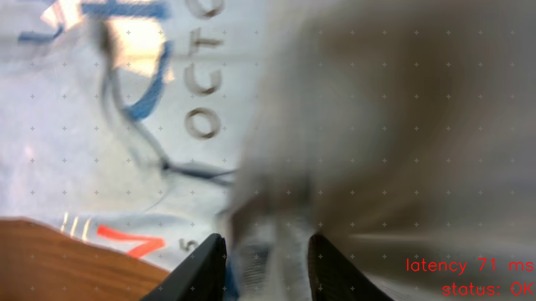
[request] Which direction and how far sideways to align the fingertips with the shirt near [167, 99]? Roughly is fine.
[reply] left by 2 inches
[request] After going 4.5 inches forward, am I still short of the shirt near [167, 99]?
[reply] nope
